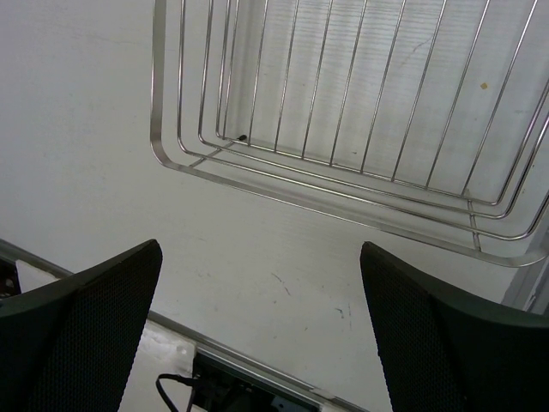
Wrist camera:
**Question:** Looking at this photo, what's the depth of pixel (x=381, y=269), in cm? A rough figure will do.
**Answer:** Approx. 12 cm

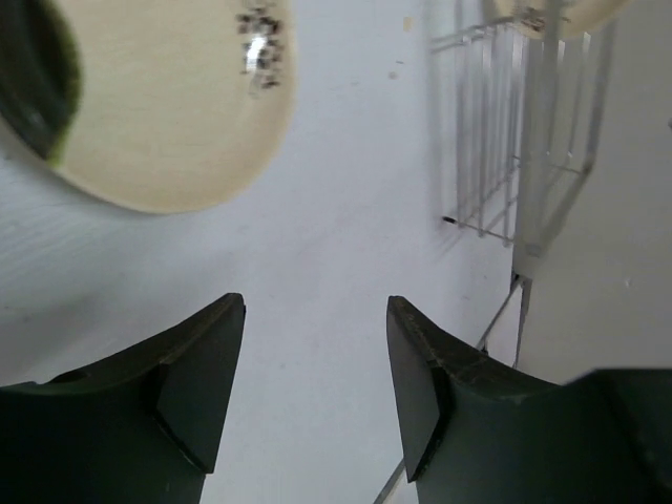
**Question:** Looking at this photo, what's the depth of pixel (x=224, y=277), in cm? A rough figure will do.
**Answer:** Approx. 25 cm

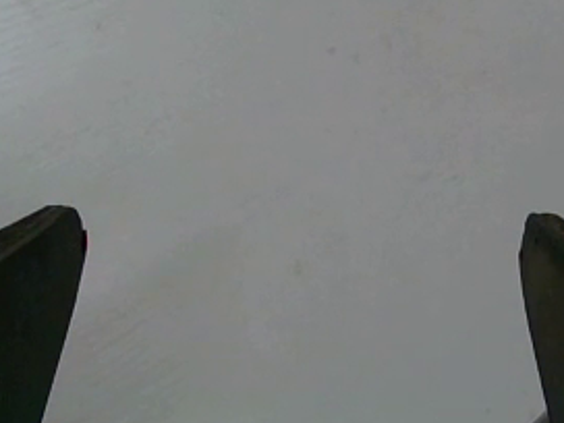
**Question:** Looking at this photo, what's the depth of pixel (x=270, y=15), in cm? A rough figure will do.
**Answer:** Approx. 42 cm

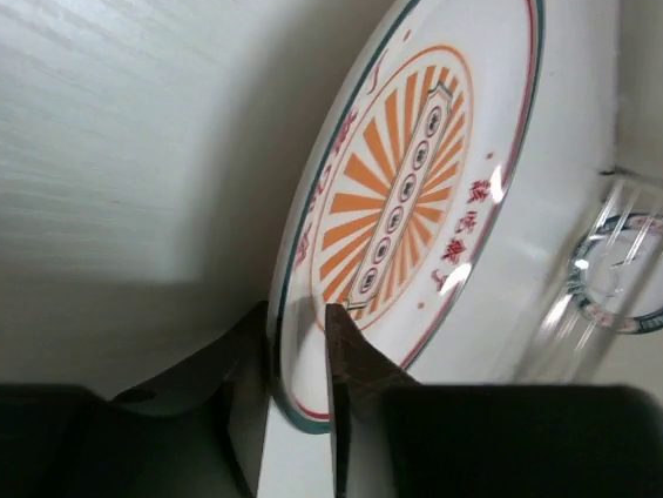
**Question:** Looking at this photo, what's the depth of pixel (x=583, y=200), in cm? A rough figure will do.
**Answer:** Approx. 65 cm

